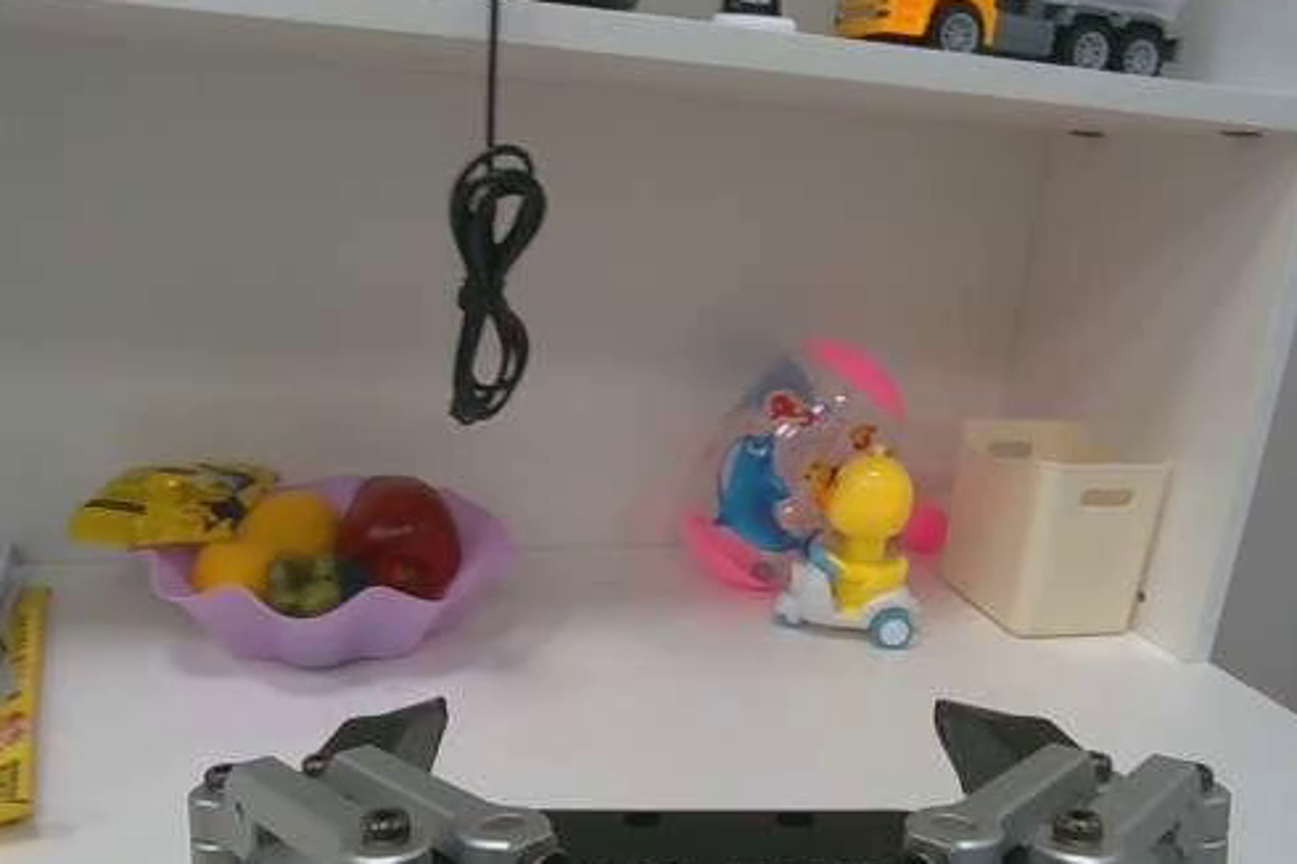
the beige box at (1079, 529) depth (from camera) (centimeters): 65.4
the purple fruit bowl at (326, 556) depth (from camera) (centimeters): 56.0
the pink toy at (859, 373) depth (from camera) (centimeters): 68.4
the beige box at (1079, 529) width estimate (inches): 5.2
